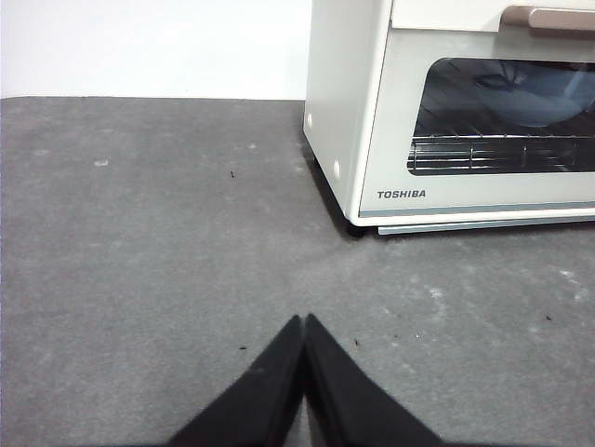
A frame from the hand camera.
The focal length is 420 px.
Which of the spot at pixel column 390, row 29 or the spot at pixel column 355, row 149 is the shorter distance from the camera? spot at pixel column 390, row 29
depth check: the spot at pixel column 136, row 38 vs the spot at pixel column 494, row 386, which is farther spot at pixel column 136, row 38
Where along the depth axis is the spot at pixel column 214, row 180, counting from the camera? [cm] Just the number. 45.8
Is the spot at pixel column 506, row 408 set back farther from the camera than the spot at pixel column 352, row 249? (yes/no) No.
Calculate the distance from the spot at pixel column 214, row 180 to the spot at pixel column 494, row 386. [cm] Just the number. 32.7
How far apart are the spot at pixel column 352, row 249 and the spot at pixel column 390, row 29 in real space, point to point? [cm] Just the number. 17.5
